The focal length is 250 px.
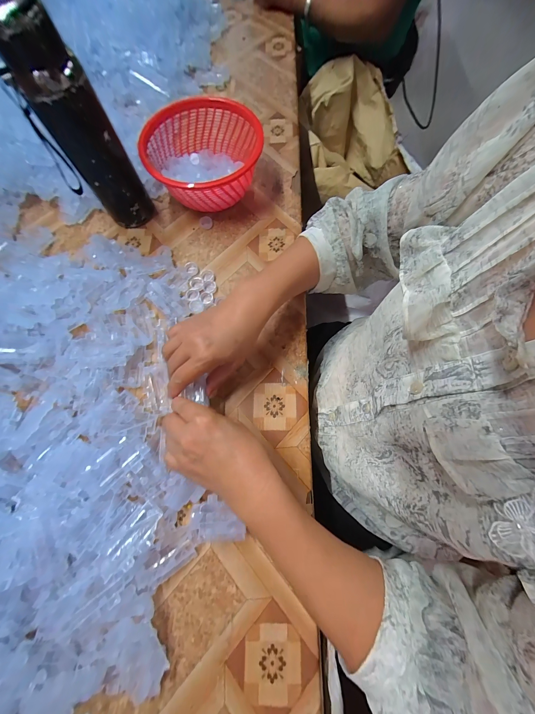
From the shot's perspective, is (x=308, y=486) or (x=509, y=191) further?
(x=308, y=486)

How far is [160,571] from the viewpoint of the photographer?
0.271 meters

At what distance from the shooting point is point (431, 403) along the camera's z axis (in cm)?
20.3

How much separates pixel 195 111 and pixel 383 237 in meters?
0.378

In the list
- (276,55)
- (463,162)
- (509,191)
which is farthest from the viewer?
(276,55)

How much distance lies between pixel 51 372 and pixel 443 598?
1.570 feet

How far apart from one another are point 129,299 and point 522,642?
0.477 meters

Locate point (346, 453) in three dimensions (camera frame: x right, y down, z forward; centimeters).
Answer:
(10.1, 12.2, 32.0)

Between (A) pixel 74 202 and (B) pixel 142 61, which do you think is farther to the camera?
(B) pixel 142 61

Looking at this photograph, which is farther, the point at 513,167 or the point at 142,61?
the point at 142,61

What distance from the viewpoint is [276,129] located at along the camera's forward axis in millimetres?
488

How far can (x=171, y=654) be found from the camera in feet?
0.862

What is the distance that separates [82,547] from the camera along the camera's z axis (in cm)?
25.7

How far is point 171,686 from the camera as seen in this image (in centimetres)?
25.8

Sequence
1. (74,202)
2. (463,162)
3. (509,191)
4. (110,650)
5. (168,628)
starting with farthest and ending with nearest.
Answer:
(74,202) → (168,628) → (110,650) → (463,162) → (509,191)

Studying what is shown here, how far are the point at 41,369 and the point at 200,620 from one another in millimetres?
357

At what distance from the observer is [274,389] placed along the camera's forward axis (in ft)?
1.144

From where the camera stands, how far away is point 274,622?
27.3 centimetres

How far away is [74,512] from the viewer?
26.5 cm

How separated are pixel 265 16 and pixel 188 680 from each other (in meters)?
1.170

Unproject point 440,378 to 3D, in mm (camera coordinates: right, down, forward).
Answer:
(139, 17, 203)

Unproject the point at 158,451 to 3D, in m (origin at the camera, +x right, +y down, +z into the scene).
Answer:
(-0.139, 0.120, 0.322)

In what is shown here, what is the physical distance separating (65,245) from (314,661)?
2.152ft
